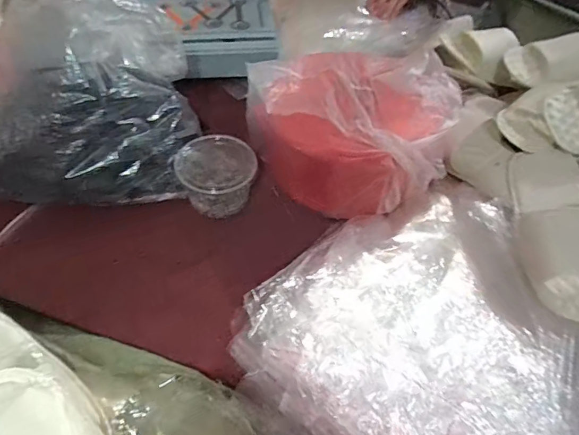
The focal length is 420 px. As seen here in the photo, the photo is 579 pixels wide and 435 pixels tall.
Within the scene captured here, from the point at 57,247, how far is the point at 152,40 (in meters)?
0.32

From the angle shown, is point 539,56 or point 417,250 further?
point 539,56

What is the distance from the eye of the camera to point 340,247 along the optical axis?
1.686ft

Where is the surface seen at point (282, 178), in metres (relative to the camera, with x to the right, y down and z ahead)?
(-0.010, -0.057, 0.616)

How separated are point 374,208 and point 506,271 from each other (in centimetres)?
19.0

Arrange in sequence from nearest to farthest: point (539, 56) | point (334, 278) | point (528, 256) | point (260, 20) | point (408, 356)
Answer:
point (408, 356) → point (334, 278) → point (528, 256) → point (539, 56) → point (260, 20)

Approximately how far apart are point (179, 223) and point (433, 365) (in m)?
0.38

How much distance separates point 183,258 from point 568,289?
493 mm

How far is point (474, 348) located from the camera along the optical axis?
0.48 metres

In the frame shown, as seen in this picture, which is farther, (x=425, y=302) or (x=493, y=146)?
(x=493, y=146)

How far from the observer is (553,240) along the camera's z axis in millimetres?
503

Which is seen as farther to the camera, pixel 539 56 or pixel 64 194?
pixel 539 56

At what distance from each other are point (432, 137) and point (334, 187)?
144 mm

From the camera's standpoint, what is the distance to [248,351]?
448 mm

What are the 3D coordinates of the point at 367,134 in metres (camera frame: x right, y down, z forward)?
(0.097, -0.102, 0.517)

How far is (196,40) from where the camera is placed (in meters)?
0.78

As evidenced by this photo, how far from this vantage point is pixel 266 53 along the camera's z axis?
0.77 metres

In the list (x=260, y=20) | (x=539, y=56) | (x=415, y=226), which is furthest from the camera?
(x=260, y=20)

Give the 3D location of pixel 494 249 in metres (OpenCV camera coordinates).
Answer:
(0.276, 0.043, 0.563)

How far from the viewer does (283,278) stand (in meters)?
0.50

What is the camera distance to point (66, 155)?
1.792ft

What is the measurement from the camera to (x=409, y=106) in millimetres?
546

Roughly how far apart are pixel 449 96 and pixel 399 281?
267 millimetres
